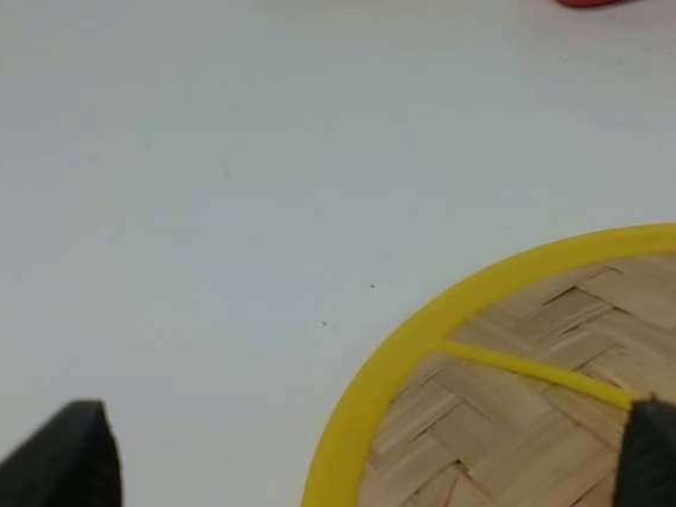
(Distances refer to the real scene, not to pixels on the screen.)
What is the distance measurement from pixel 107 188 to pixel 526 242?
0.476ft

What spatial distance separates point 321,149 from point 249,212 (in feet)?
0.131

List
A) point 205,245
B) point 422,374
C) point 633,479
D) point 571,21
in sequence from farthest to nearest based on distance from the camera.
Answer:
point 571,21 > point 205,245 > point 422,374 > point 633,479

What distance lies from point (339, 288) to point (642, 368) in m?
0.094

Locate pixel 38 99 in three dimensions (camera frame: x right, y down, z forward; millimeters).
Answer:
(-117, -60, 413)

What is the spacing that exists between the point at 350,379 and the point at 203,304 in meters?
0.056

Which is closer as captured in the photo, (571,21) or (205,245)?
(205,245)

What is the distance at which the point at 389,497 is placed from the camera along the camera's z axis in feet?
0.799

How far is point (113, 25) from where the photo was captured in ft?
1.490

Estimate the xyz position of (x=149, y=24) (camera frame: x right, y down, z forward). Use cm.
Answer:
(-8.1, -9.9, 45.4)

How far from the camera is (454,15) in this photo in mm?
439

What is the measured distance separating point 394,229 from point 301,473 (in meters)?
0.096

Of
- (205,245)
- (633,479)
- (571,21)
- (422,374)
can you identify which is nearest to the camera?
(633,479)

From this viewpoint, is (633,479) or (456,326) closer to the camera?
(633,479)

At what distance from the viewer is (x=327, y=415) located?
0.280m

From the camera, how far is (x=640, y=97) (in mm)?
380

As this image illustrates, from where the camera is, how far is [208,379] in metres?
0.295

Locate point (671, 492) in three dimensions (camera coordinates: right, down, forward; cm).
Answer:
(3.1, 2.2, 10.1)

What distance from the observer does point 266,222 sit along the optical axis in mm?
345

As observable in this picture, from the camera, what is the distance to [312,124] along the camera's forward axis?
1.268 feet

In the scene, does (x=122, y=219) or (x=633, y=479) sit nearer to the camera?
(x=633, y=479)

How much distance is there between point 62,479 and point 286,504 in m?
0.169

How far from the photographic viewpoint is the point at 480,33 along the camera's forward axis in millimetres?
425
